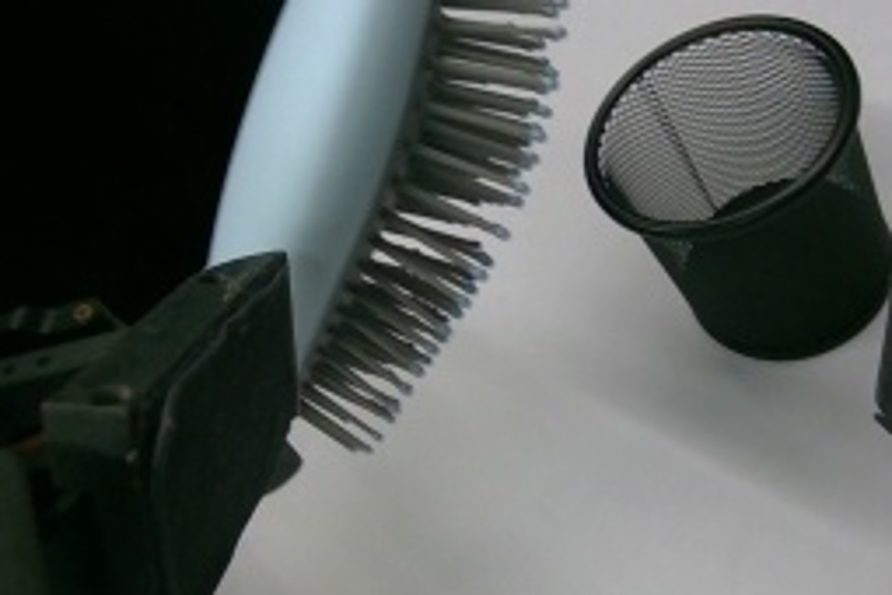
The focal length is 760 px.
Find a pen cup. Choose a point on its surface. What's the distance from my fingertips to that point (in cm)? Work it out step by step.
Where the fingertips would meet: pixel (580, 287), depth ≈ 11.2 cm
Pen cup: pixel (725, 159), depth ≈ 29.6 cm
Ahead = object depth − fingertip depth = 29.6 − 11.2 = 18.4 cm
Right of the fingertips ≈ 7.1 cm
Down from the fingertips ≈ -3.9 cm
Distance = √(ahead² + right² + down²) = √(18.4² + 7.1² + (-3.9)²) = 20.1 cm
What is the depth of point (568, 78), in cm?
44.8
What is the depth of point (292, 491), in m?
0.38
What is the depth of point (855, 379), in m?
0.28
